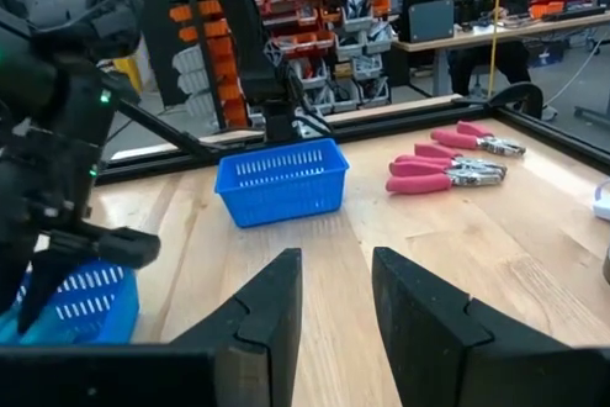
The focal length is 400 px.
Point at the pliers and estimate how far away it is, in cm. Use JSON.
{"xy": [472, 136], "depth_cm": 57.6}
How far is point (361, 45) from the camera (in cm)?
206.6
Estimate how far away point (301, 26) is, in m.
2.065
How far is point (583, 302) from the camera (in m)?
0.293
